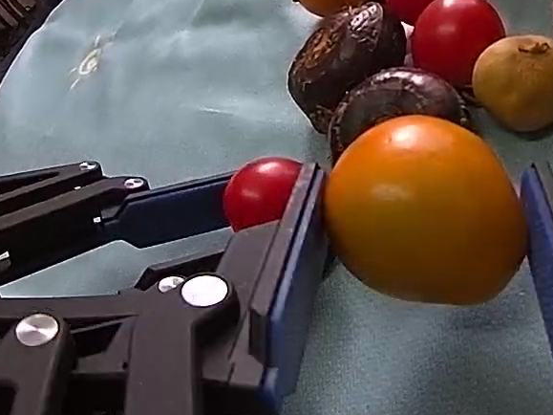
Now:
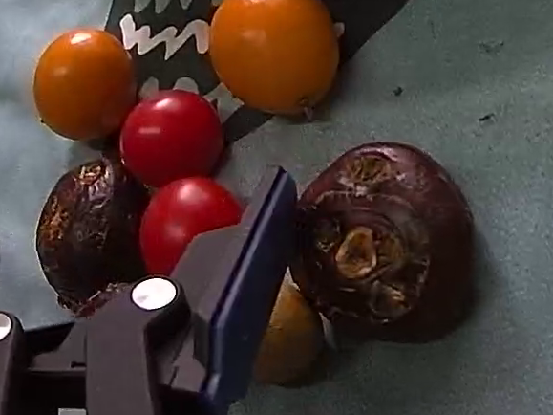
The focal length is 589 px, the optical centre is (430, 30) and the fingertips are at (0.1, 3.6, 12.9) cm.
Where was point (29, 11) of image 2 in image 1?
out of view
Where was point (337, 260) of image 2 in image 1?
out of view
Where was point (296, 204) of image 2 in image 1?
out of view
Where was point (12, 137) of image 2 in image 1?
[241, 41]
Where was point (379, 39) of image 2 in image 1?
out of view
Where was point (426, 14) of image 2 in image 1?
out of view
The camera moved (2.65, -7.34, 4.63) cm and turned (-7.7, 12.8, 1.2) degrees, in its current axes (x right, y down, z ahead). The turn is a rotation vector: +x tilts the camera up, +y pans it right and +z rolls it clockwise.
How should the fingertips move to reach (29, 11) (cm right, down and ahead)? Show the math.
Match in image 1: out of view, so can't triangulate
Depth by eye ~ 24.6 cm
Right of the camera ~ -20.1 cm
Down from the camera ~ -0.9 cm
Offset = (right, down, depth) - fingertips = (-20.1, -0.9, 24.6) - (0.1, 3.6, 12.9) = (-20.2, -4.5, 11.7) cm
If I closed now, would that point be between the fingertips? no
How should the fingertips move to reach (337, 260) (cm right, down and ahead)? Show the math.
Match in image 1: out of view, so can't triangulate
Depth by eye ~ 11.0 cm
Right of the camera ~ -1.8 cm
Down from the camera ~ 4.6 cm
Offset = (right, down, depth) - fingertips = (-1.8, 4.6, 11.0) - (0.1, 3.6, 12.9) = (-1.9, 1.0, -1.9) cm
If I closed now, would that point be between the fingertips? yes
